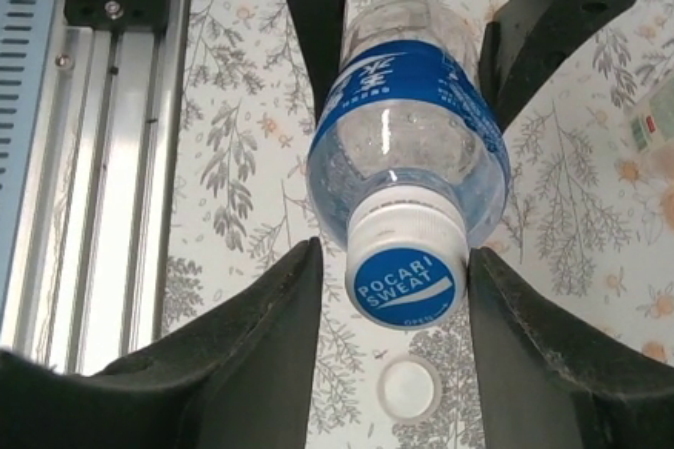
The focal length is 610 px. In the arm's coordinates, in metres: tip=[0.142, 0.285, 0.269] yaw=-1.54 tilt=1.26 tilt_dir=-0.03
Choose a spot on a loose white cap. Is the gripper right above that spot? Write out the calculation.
Loose white cap: at (410, 389)
Where the gripper would land: (394, 259)
Error right in the picture ≈ 0.053 m
Error up in the picture ≈ -0.017 m
Picture right, in the arm's axes = (cos(yaw), sin(yaw)) = (cos(-1.54), sin(-1.54)) = (0.031, -1.000)
Picture up, in the arm's axes = (-sin(yaw), cos(yaw)) = (1.000, 0.031)
Move = error right × picture right + error up × picture up = 0.053 × (0.031, -1.000) + (-0.017) × (1.000, 0.031) = (-0.015, -0.054) m
Target = tip + move = (0.142, 0.285) + (-0.015, -0.054) = (0.127, 0.231) m
Distance to move = √((-0.015)² + (-0.054)²) = 0.056 m
Lined up (within 0.02 m)? 0.056 ≥ 0.02, so no
